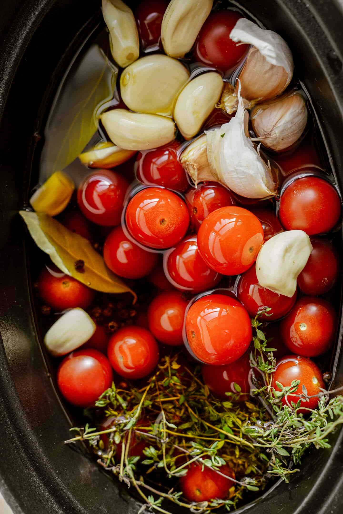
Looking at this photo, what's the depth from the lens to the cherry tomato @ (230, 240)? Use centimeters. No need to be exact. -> 22 centimeters
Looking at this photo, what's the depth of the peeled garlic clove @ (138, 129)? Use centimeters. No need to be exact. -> 24 centimeters
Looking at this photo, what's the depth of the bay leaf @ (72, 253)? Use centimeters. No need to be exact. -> 26 centimeters
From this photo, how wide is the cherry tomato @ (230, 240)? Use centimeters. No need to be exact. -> 3 centimeters
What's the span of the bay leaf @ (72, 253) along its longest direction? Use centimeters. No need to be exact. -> 6 centimeters
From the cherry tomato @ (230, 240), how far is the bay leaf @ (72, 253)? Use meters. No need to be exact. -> 0.08 meters
